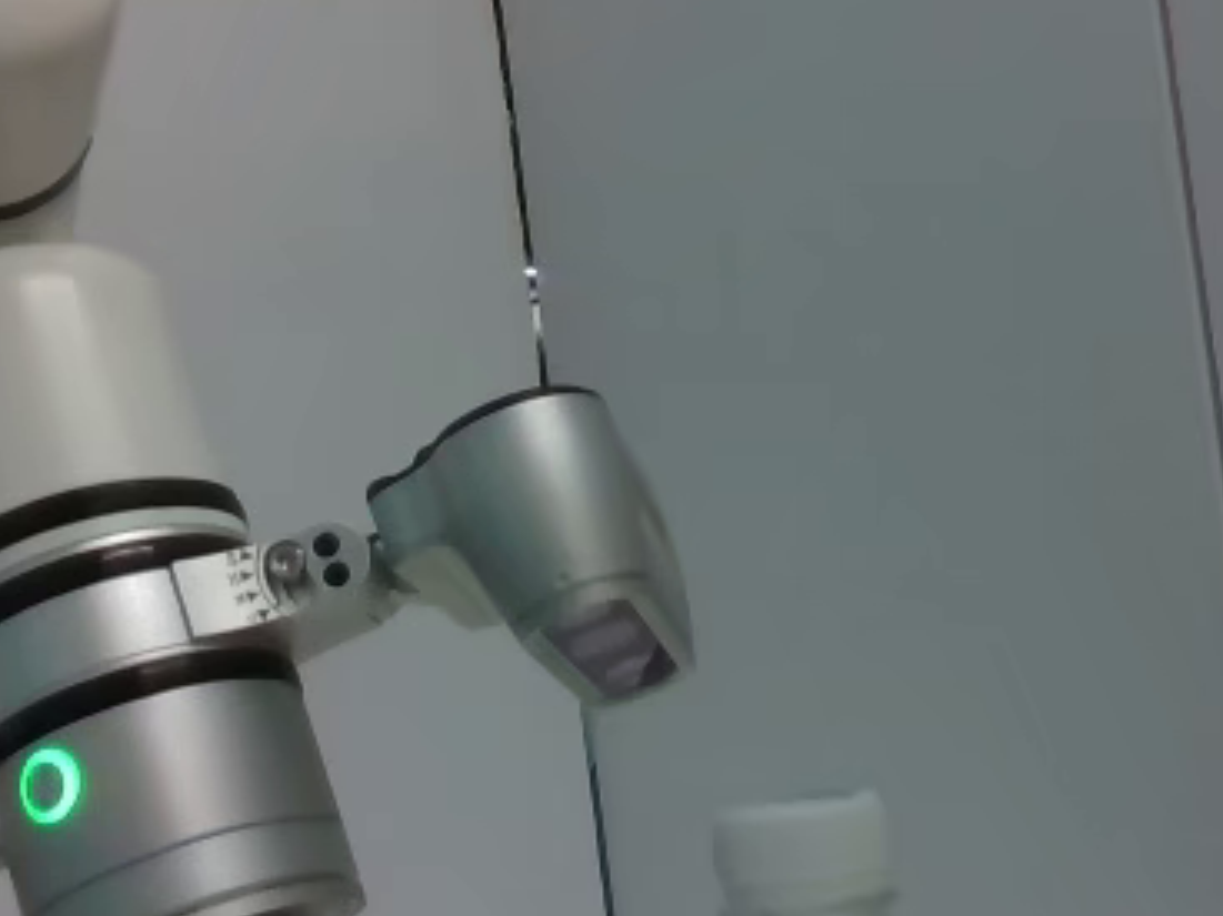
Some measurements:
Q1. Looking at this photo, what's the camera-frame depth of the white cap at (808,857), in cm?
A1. Somewhere near 34.8cm.

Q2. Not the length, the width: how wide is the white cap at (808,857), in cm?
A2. It measures about 2.0cm.

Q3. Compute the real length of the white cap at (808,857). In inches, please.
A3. Somewhere around 1.2in.

